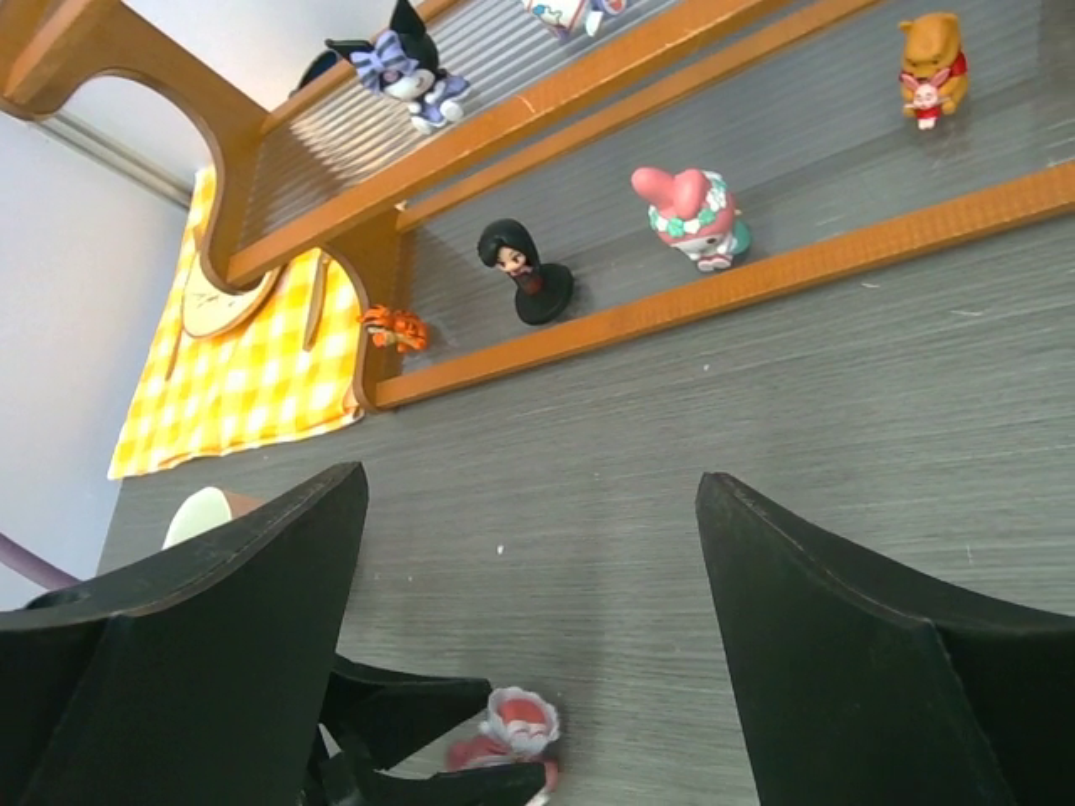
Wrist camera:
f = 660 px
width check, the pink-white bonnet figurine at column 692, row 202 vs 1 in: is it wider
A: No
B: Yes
B
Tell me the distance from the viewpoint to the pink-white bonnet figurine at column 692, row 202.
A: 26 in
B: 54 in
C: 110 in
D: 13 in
D
